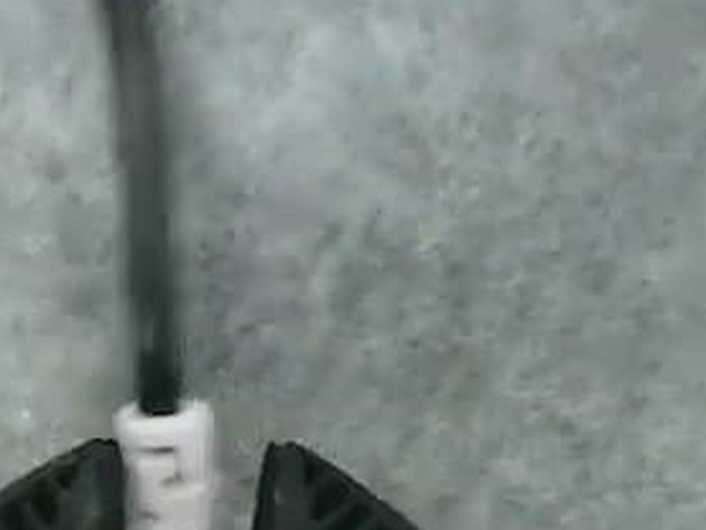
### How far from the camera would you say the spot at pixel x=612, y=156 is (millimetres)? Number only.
144

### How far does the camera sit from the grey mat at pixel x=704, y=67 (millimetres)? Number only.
146

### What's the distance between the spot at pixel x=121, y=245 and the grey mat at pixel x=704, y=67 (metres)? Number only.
0.074

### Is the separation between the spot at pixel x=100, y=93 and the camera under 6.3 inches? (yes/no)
Yes

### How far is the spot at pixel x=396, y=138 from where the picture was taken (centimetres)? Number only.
13.5

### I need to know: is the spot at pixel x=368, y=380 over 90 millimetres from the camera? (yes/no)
Yes

